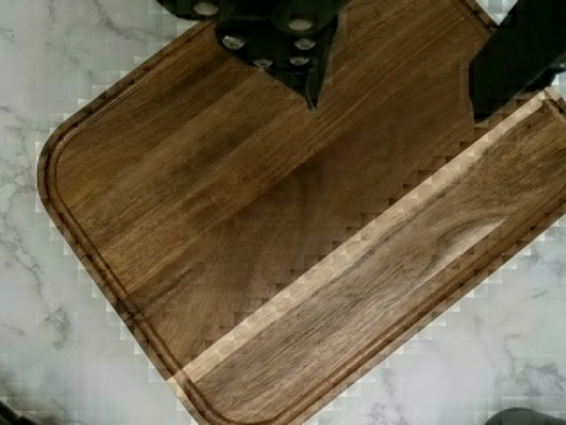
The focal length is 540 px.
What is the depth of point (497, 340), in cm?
44.2
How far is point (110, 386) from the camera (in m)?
0.444
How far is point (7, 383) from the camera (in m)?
0.446
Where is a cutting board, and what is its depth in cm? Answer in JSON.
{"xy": [282, 229], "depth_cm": 44.5}
